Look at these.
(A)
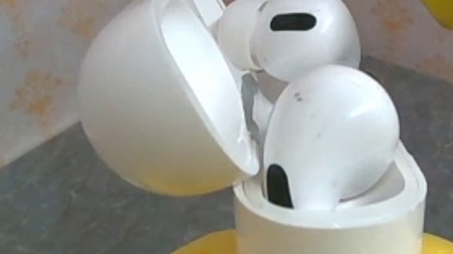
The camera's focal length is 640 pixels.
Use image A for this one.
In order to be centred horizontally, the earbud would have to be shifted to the left.
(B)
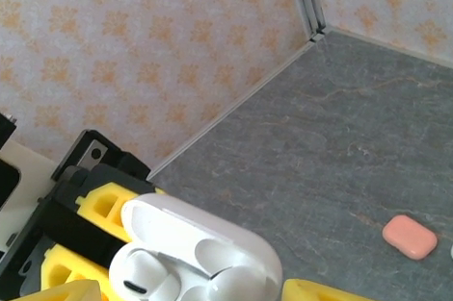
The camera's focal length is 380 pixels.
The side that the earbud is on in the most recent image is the left.
